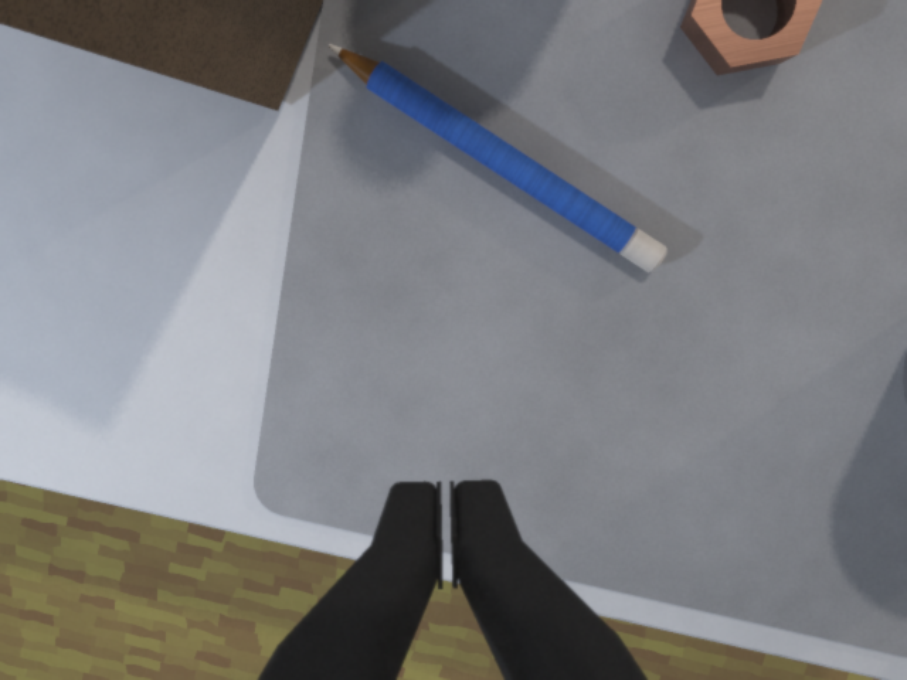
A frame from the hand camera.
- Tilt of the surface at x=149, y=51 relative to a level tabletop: 90°
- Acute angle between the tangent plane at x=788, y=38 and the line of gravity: 89°
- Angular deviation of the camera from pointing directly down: 12°
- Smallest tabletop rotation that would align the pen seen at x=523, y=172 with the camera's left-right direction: 33°
